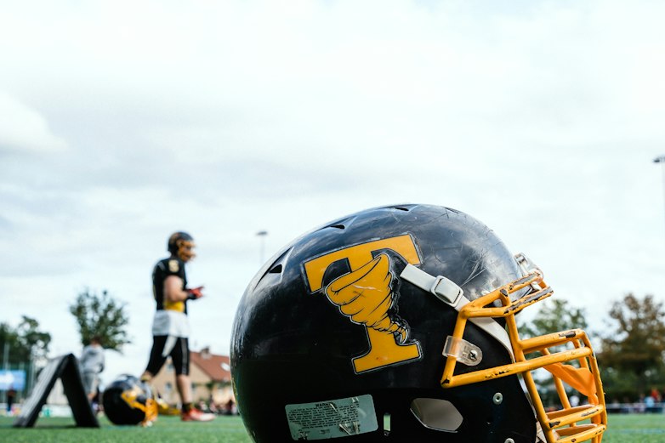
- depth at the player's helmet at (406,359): 0.852 m
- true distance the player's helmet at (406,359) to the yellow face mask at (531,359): 0.114 m
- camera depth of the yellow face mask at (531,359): 0.900 m
